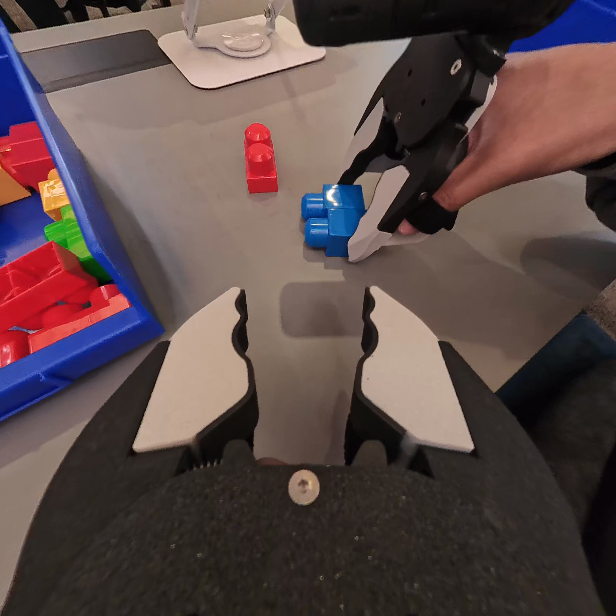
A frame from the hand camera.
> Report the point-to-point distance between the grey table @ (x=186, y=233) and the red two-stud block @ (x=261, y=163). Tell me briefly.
I get 10.0 centimeters.
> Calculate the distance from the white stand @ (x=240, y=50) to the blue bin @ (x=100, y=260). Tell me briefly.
Looks like 44.6 centimeters.
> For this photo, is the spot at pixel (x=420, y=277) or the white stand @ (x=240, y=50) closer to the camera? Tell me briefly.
The spot at pixel (x=420, y=277), it seems.
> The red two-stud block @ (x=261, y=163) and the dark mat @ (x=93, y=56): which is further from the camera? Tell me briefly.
The dark mat lies farther out.
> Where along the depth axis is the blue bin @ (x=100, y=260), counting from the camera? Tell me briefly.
Approximately 12.6 centimeters.
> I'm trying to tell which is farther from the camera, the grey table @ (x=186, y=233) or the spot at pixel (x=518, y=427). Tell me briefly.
The grey table @ (x=186, y=233) lies farther out.
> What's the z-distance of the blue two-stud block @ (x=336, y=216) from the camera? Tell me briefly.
23.0 centimeters from the camera.
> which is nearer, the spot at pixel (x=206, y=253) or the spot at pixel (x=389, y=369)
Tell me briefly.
Should be the spot at pixel (x=389, y=369).
